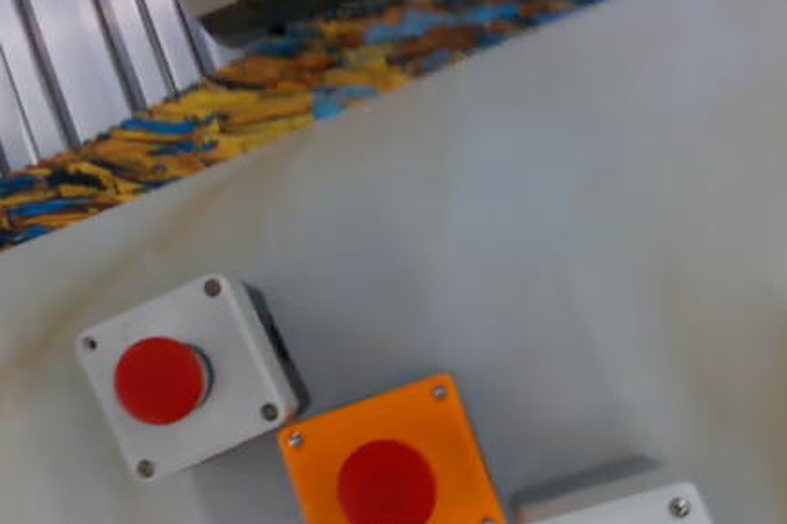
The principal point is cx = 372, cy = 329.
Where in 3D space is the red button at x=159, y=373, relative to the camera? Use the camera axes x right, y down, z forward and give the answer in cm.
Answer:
(-8.3, 1.7, 32.2)
